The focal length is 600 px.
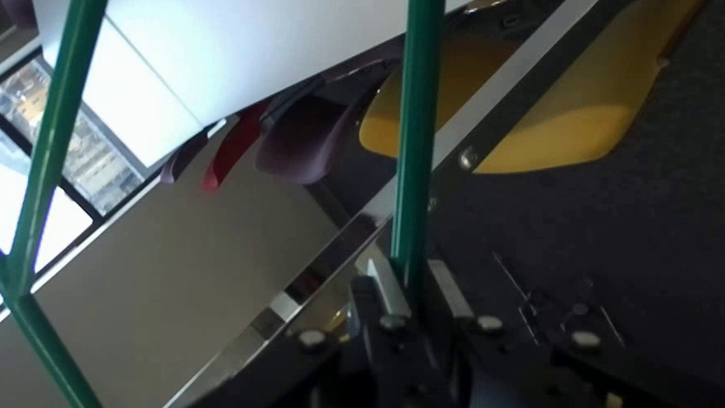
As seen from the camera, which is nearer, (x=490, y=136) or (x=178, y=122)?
(x=490, y=136)

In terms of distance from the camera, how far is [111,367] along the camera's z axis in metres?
3.635

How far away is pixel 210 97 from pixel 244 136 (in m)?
0.771

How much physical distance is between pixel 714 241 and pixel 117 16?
1.883 m

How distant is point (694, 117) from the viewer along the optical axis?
1708 mm

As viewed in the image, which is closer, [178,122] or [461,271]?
[178,122]

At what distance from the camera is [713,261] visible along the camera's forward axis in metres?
2.024

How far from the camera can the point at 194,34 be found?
4.276 ft

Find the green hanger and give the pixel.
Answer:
(422,91)

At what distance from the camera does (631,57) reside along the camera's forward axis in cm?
70.1

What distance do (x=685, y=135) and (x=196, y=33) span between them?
1.345 m

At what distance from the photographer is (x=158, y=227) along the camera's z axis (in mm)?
3823

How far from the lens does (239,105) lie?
1.447 metres

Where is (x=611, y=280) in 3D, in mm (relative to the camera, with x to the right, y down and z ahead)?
(989, 312, 2502)

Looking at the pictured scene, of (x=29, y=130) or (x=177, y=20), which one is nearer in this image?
(x=177, y=20)

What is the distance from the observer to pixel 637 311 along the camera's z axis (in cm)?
251.7

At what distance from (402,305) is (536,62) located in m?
0.322

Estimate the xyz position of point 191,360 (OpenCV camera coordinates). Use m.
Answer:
(-1.148, 1.050, 3.907)
